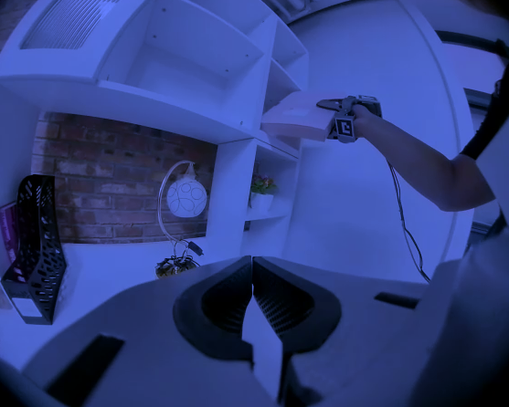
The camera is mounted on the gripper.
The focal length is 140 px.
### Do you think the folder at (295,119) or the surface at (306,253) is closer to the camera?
The folder at (295,119)

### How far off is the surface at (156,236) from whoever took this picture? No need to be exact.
~52cm

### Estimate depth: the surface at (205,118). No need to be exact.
~28cm

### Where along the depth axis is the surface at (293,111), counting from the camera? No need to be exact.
~38cm

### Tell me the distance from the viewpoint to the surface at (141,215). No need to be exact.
~46cm

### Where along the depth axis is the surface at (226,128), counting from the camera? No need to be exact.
~35cm

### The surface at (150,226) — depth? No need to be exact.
~49cm

